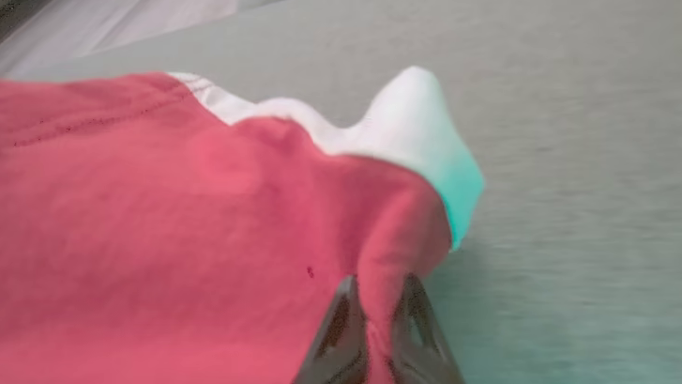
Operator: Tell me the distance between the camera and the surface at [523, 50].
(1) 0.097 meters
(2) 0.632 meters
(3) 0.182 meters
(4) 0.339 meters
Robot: 3
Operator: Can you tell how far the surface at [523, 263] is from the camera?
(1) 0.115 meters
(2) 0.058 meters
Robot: 1
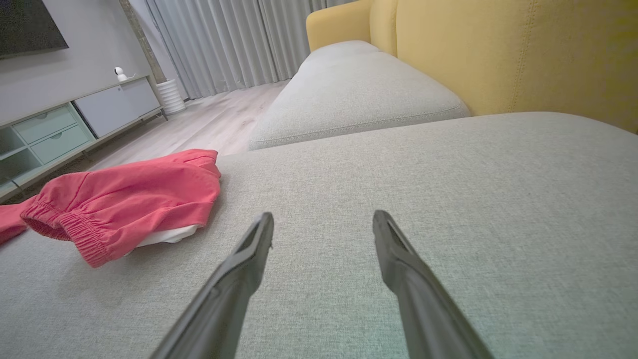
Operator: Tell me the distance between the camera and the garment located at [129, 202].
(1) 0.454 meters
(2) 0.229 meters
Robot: 2
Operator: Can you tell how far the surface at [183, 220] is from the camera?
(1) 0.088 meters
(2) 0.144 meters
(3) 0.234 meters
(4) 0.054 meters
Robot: 3
